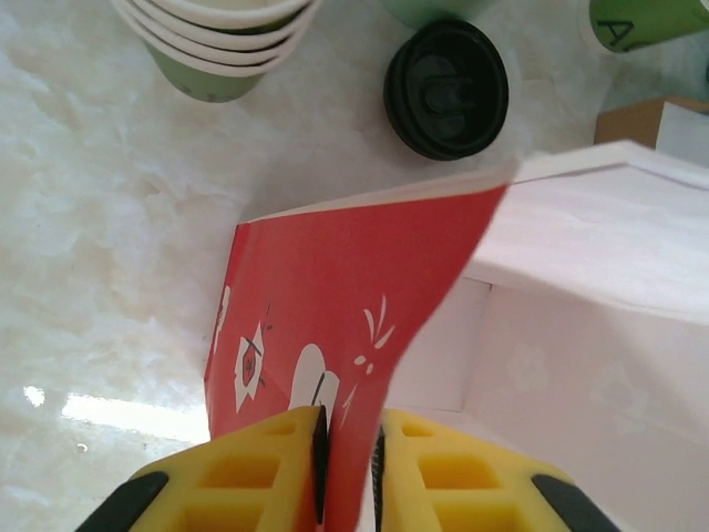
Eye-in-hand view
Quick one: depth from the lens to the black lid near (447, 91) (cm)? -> Around 30.8 cm.
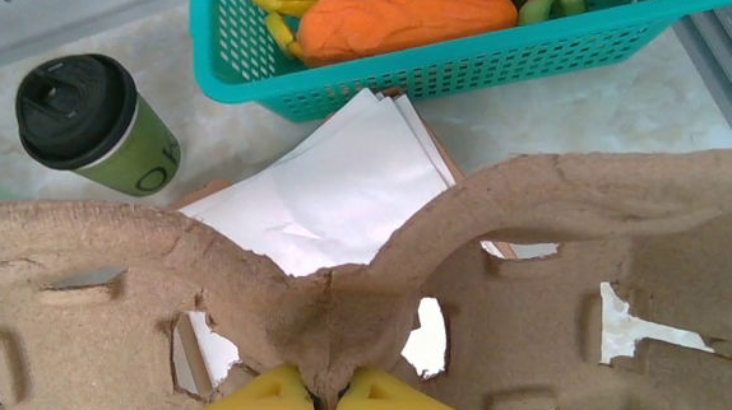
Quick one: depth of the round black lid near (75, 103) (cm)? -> Around 33.7 cm.
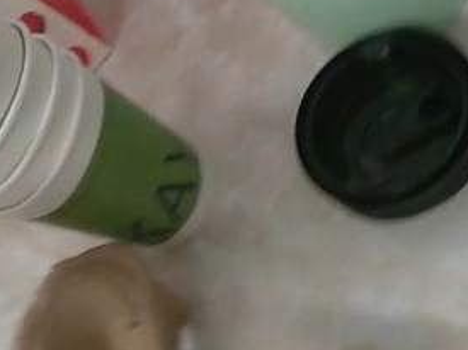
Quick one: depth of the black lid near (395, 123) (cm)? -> Around 31.5 cm.
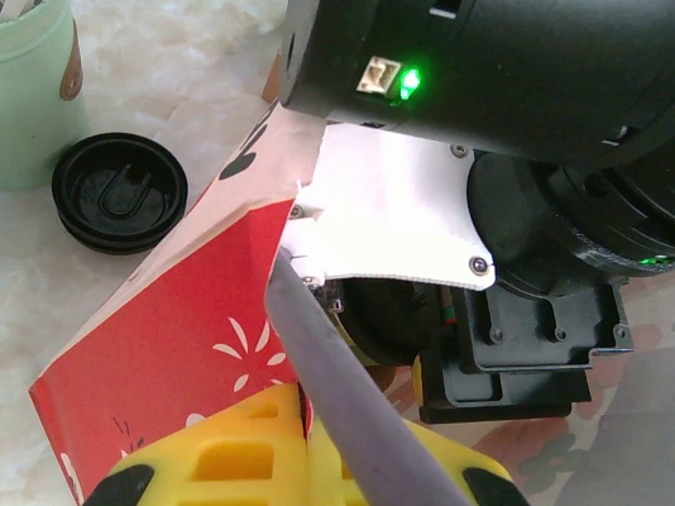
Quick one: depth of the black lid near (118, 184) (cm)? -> Around 36.4 cm.
